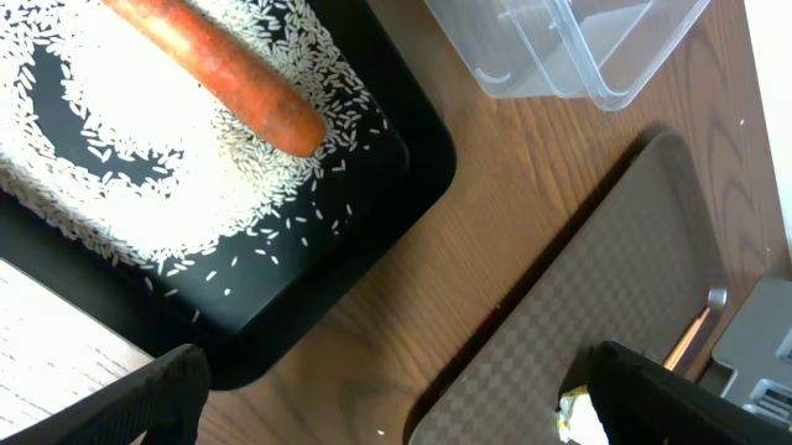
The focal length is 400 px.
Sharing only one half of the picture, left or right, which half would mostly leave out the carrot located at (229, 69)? Right
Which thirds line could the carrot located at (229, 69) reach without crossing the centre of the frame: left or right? Left
